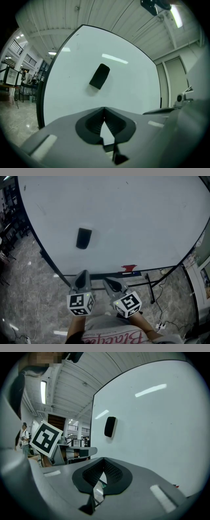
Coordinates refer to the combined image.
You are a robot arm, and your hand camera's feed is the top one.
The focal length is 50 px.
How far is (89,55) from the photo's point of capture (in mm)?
200

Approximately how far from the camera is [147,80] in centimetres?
34.5

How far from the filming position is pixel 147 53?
1.272m

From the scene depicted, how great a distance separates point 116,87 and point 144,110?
30.3 cm

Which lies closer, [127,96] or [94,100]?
[94,100]

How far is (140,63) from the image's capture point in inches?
13.29

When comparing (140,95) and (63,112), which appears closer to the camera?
(63,112)

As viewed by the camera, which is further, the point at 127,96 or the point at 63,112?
the point at 127,96

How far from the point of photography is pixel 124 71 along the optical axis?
0.851 ft

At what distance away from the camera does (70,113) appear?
0.478 feet

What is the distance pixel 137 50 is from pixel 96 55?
16.39 inches

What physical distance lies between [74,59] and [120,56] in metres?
0.240

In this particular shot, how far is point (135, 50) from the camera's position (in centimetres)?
34.7

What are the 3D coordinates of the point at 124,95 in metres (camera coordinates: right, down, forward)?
(0.102, 0.057, 0.237)

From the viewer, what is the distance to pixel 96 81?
18.8 centimetres

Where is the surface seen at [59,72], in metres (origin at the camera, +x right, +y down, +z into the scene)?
(-0.180, -0.042, 0.151)

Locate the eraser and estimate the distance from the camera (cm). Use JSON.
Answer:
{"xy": [100, 76], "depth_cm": 19.3}
